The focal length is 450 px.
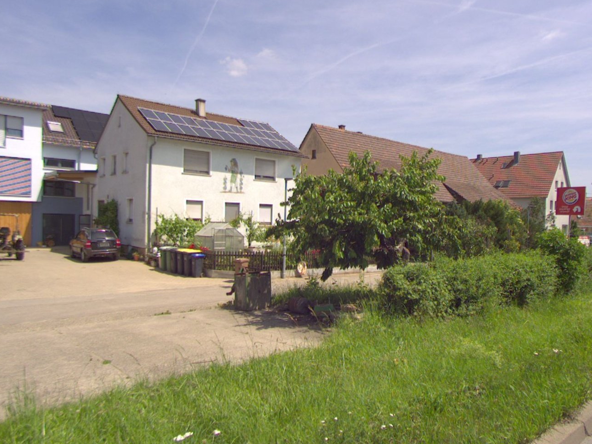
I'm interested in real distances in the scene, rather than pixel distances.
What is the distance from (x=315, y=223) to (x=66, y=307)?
7178mm

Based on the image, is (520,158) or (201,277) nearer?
(201,277)

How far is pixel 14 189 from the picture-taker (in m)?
30.8

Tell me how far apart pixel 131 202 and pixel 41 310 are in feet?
49.7

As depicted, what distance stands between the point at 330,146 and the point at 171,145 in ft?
50.7

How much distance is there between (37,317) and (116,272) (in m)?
9.66

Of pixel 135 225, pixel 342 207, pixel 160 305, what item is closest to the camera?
pixel 342 207

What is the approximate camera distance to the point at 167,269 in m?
20.9

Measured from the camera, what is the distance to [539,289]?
11.0m

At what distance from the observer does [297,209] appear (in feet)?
34.7

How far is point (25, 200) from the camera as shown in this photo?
31166 millimetres

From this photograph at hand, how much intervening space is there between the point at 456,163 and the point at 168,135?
116ft

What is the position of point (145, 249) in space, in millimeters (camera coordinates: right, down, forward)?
(-7990, 1431, 24401)

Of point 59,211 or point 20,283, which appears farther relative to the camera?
point 59,211

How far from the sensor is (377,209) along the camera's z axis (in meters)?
8.60

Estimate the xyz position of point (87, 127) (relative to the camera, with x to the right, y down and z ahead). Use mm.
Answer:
(-16088, -7053, 35806)

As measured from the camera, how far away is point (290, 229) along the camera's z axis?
34.5 feet

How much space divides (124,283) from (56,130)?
71.2 feet

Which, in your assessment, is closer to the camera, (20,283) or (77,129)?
(20,283)

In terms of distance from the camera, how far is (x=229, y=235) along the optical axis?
2458 centimetres

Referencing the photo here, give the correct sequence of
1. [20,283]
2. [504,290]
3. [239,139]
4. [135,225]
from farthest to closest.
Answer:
[239,139], [135,225], [20,283], [504,290]

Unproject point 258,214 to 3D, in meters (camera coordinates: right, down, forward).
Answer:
(-2.38, -0.43, 28.92)

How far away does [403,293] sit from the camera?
800cm
